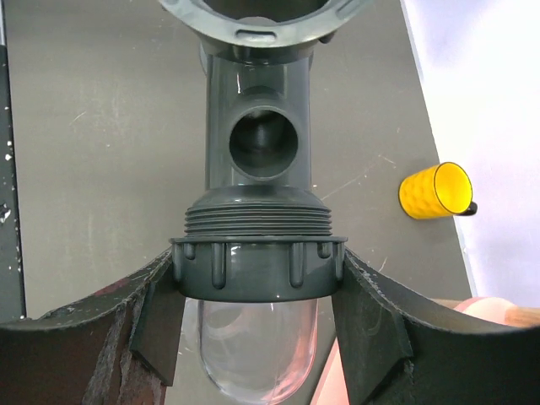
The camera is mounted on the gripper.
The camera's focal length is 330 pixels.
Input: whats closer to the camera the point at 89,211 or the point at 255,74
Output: Of the point at 89,211 and the point at 255,74, nearest the camera position is the point at 255,74.
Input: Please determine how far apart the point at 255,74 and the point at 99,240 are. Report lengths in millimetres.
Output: A string stretched from the point at 255,74 to the point at 99,240 would measure 365 millimetres.
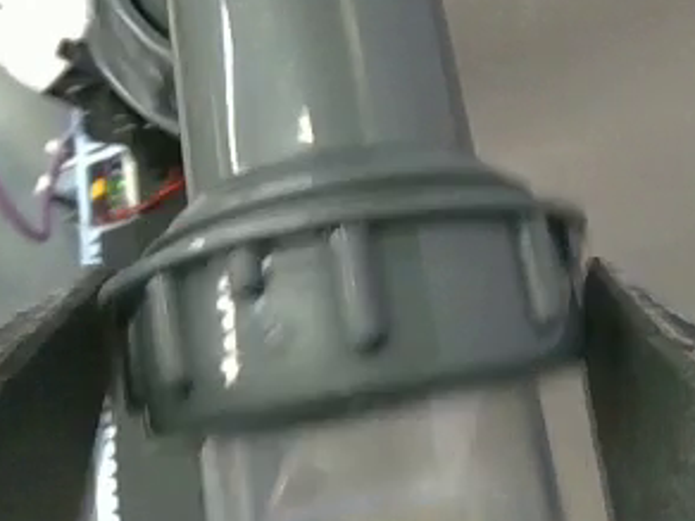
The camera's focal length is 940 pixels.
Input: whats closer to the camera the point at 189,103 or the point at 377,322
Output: Of the point at 189,103 and the point at 377,322, nearest the camera position is the point at 377,322.
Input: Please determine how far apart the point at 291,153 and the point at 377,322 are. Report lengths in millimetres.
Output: A string stretched from the point at 291,153 to the point at 377,322 would measure 27 millimetres.
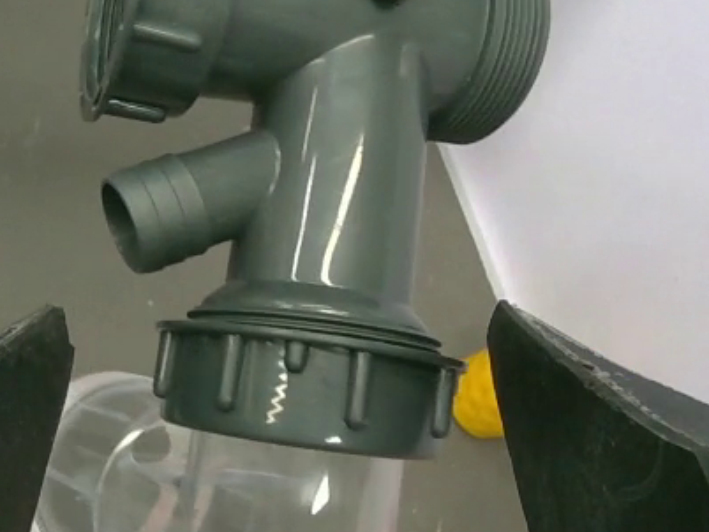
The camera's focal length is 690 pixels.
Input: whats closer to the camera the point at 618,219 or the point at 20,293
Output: Of the point at 618,219 and the point at 20,293, nearest the camera position is the point at 20,293.
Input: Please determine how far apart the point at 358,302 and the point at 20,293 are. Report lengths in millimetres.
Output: A string stretched from the point at 358,302 to the point at 20,293 would measure 463 millimetres.
